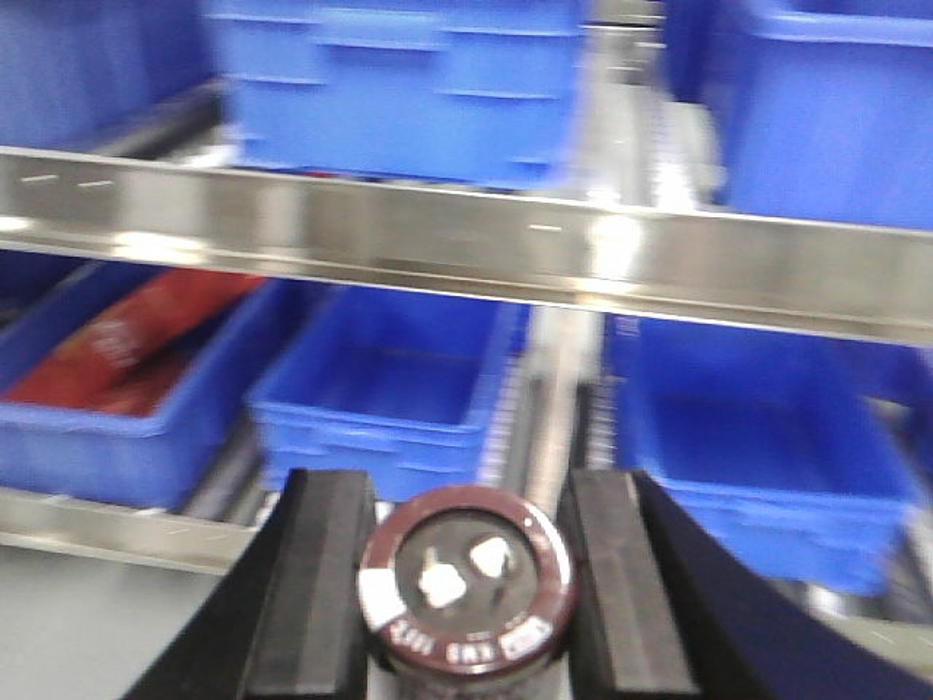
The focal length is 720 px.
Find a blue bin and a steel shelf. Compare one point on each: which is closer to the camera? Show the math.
Blue bin: at (384, 384), depth ≈ 135.4 cm
Steel shelf: at (436, 232), depth ≈ 64.7 cm
Depths: 64.7 < 135.4
Closer to the camera: steel shelf
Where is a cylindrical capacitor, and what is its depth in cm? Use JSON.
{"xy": [462, 582], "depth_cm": 10.2}
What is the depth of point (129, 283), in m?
1.450
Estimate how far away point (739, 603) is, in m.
0.081
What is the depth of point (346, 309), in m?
1.359
